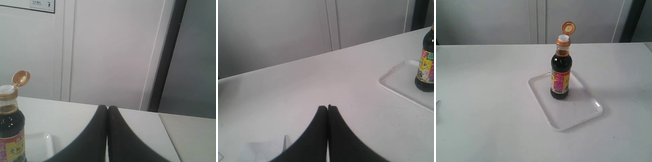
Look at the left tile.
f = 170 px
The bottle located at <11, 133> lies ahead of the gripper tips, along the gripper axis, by 197 millimetres.
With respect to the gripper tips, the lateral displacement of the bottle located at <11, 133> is 204 millimetres to the left.
